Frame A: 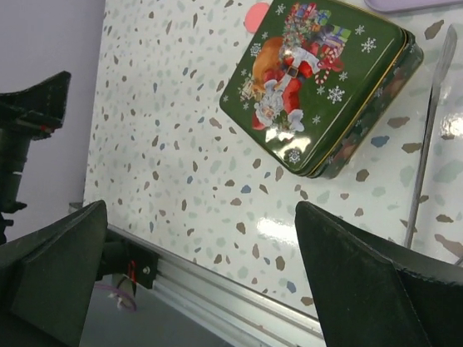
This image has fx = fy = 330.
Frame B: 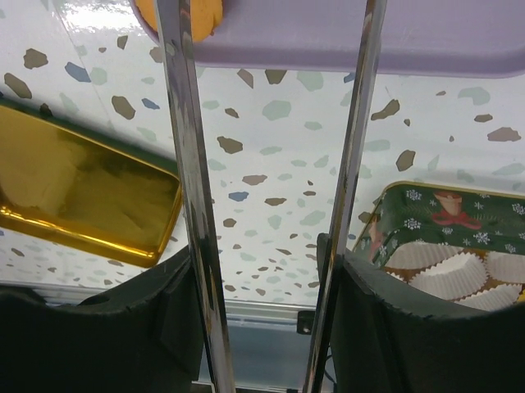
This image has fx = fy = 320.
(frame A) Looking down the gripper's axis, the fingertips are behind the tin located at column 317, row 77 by 21 cm.
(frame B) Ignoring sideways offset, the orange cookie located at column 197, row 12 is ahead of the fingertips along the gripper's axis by 9 cm.
